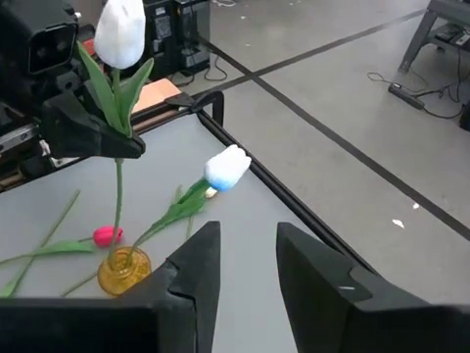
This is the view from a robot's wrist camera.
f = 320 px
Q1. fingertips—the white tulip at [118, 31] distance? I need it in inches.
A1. 6.3 inches.

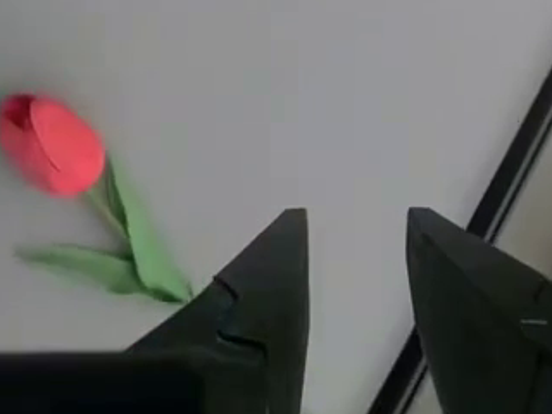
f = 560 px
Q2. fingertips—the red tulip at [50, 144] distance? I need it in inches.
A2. 6.0 inches.

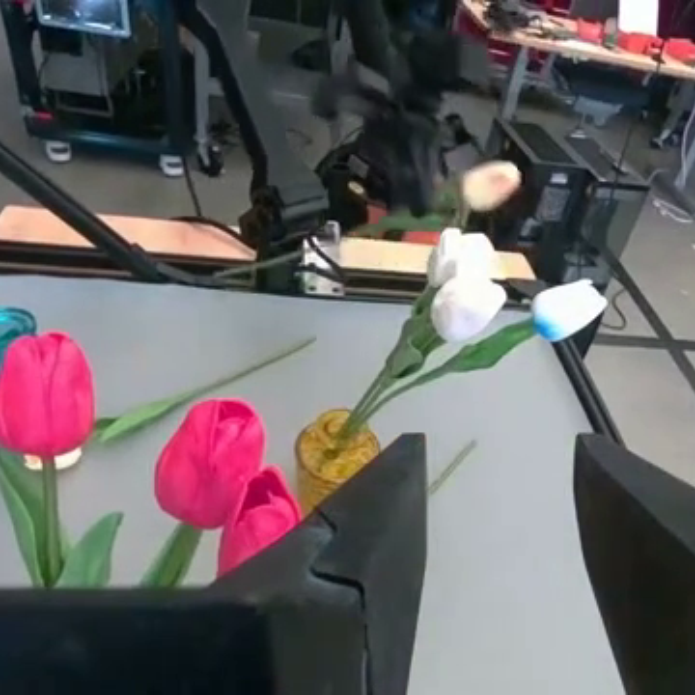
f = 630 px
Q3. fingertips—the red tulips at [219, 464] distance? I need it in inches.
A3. 5.2 inches.

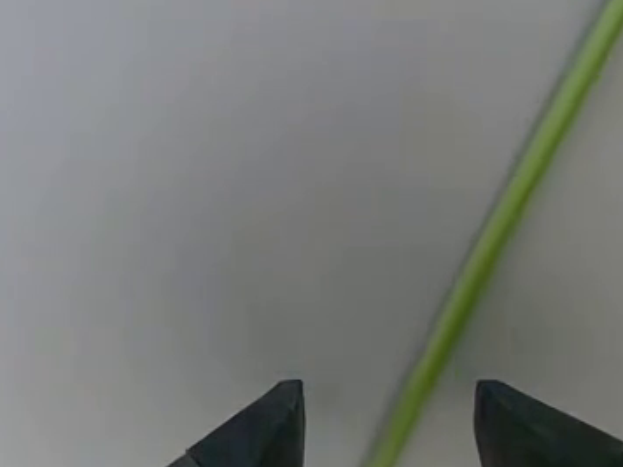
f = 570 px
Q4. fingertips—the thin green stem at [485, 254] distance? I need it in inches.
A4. 1.3 inches.

